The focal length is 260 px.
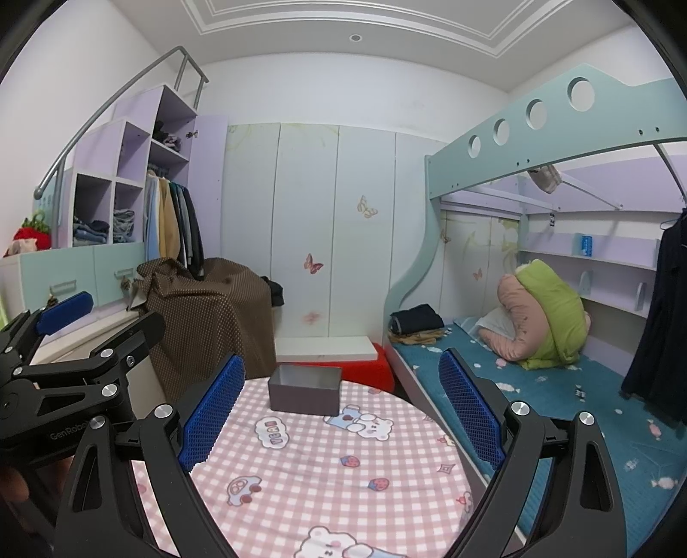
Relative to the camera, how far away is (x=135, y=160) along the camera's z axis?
95.8 centimetres

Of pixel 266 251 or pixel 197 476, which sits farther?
pixel 266 251

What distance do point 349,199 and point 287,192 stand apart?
1.385 ft

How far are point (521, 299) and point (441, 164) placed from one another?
3.194 ft

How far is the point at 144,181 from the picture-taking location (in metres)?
1.005

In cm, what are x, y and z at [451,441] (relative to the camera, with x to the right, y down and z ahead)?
(20.8, 28.4, 39.2)

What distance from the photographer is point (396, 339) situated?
1.637m

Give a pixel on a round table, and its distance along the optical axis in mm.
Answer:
[326,481], 320 mm

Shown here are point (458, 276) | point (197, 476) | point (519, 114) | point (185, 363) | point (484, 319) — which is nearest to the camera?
point (197, 476)

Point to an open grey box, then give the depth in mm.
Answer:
(306, 389), 485 mm

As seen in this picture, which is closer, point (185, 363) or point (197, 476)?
point (197, 476)

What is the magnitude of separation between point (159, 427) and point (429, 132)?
7.149 ft

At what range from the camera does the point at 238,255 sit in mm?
1701

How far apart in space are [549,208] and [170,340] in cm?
244.7

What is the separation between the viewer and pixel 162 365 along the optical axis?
997 millimetres

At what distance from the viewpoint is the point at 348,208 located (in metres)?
1.723

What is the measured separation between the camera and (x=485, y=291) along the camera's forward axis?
1.896 m

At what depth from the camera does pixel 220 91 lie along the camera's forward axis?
1.478m

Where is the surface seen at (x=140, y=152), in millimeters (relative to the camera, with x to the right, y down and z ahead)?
(-1018, -690, 957)
